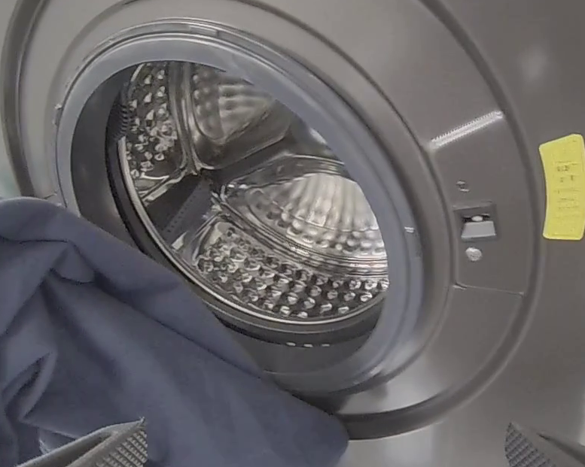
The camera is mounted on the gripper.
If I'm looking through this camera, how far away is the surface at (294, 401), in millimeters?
302 mm.

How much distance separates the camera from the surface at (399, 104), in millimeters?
182 mm.

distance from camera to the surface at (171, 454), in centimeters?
22.3 cm.

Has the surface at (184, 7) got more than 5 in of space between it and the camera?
Yes.

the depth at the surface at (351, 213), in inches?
22.4 in.

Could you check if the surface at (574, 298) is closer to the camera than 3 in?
No.

